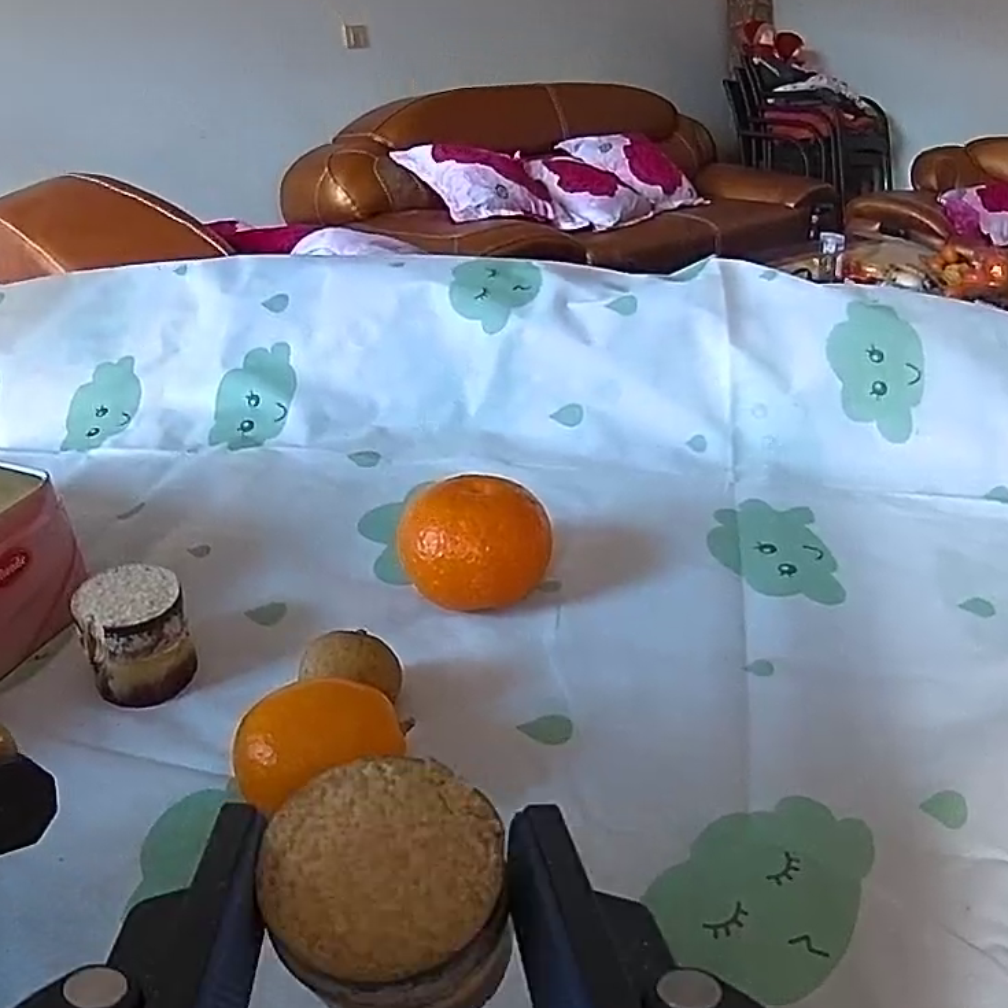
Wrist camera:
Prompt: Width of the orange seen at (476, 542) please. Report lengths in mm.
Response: roughly 47 mm

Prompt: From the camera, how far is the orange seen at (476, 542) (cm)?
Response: It's roughly 24.1 cm from the lens.

